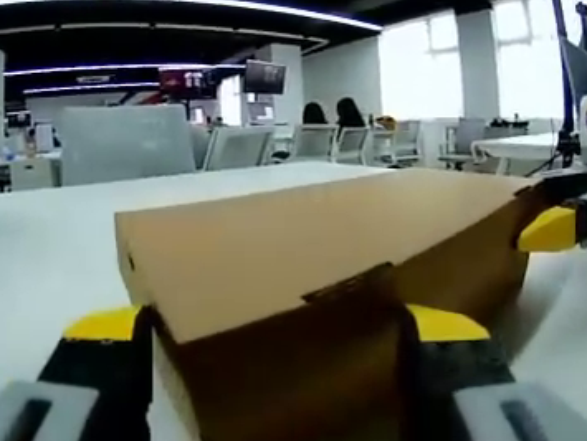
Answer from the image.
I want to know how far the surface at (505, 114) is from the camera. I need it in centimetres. 417.1
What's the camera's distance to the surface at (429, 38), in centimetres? 482.4
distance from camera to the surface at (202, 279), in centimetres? 11.5
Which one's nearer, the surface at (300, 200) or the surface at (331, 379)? surface at (331, 379)
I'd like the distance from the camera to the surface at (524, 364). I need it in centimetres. 17.5
